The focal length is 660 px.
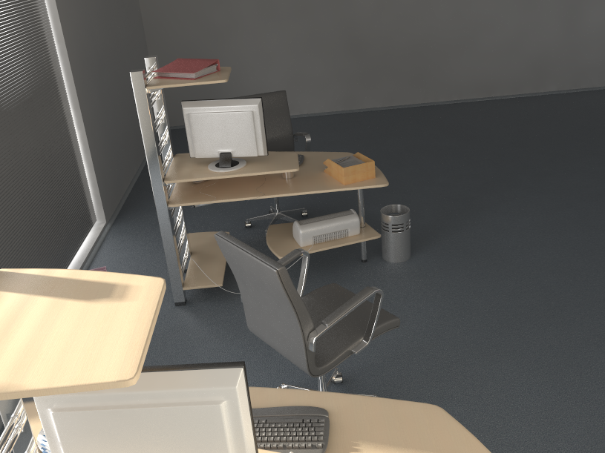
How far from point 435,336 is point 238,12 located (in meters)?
5.54

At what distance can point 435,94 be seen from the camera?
855 centimetres

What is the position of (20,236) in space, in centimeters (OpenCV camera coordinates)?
(-176, 6, 415)

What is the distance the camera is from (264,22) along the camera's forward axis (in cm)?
809

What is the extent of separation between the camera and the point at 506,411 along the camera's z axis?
3215 mm

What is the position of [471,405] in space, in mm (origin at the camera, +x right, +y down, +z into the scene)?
(843, 895, 3279)

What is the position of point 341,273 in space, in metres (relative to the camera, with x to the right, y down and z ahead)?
(0.27, 0.33, 4.64)

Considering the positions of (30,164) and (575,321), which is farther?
(30,164)

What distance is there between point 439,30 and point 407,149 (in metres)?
2.12

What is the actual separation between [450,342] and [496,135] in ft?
13.2

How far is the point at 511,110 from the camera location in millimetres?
8019

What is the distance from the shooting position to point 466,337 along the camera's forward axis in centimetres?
380

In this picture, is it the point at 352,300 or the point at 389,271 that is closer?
the point at 352,300

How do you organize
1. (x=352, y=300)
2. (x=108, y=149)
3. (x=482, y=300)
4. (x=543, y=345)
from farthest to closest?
(x=108, y=149) → (x=482, y=300) → (x=543, y=345) → (x=352, y=300)

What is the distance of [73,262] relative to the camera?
199 inches

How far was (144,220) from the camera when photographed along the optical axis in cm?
584

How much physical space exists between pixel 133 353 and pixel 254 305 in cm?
167

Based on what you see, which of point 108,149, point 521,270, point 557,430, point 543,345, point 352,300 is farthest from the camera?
point 108,149

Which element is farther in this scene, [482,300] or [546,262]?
[546,262]

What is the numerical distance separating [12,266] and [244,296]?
1.75m

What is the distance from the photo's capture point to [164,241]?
423 cm

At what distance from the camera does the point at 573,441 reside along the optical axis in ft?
9.82

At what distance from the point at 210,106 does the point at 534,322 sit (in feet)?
7.74
